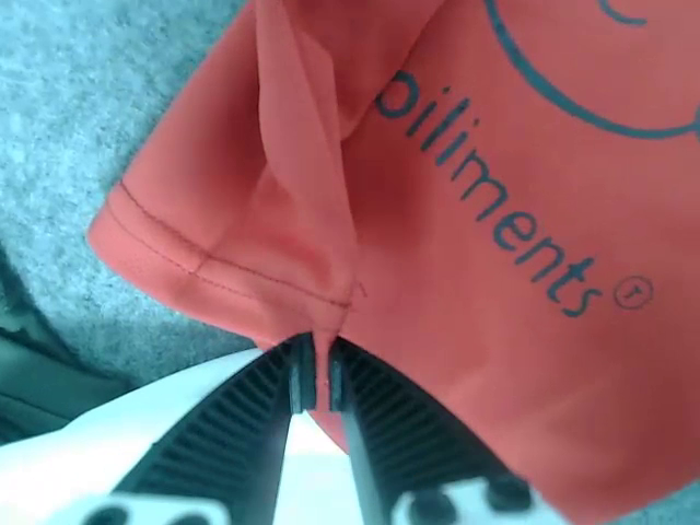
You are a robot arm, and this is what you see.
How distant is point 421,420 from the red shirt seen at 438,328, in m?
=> around 0.056 m
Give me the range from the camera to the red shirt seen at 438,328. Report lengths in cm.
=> around 15.0 cm
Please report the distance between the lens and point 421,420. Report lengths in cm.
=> around 9.7 cm
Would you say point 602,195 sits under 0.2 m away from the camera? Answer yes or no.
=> yes
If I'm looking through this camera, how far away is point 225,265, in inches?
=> around 5.5 in
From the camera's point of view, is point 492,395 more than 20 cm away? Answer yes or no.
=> no
